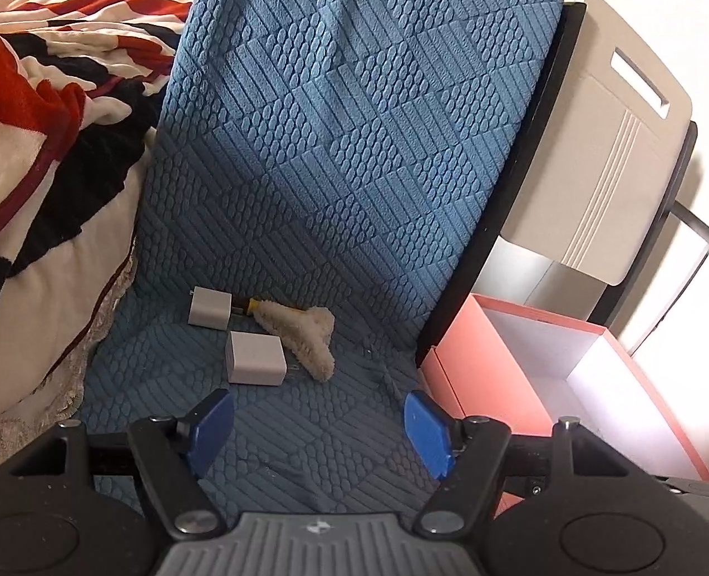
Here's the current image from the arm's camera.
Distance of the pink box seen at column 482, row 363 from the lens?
41.5cm
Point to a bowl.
Can't see any bowl
